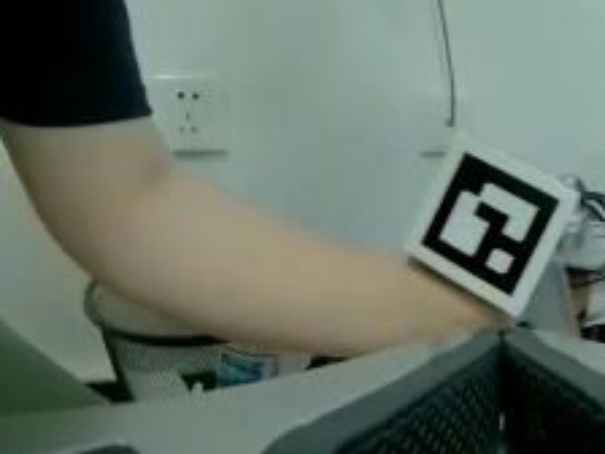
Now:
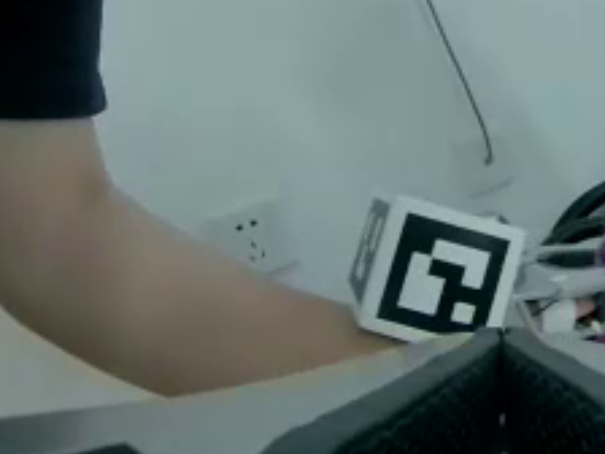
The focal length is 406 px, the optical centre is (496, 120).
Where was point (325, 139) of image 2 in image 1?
[293, 43]
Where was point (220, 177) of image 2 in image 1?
[182, 43]
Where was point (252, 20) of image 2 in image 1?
out of view
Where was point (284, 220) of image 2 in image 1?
[227, 106]
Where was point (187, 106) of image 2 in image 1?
out of view
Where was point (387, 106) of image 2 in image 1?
[364, 35]
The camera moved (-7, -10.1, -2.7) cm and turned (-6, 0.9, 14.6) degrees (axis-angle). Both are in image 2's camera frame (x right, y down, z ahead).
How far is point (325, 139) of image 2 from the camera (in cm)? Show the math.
In image 1: (293, 43)
Lens distortion: too large to triangulate
Depth ≈ 49.3 cm
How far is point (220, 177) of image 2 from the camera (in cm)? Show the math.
In image 1: (182, 43)
Lens distortion: too large to triangulate
Depth ≈ 41.9 cm
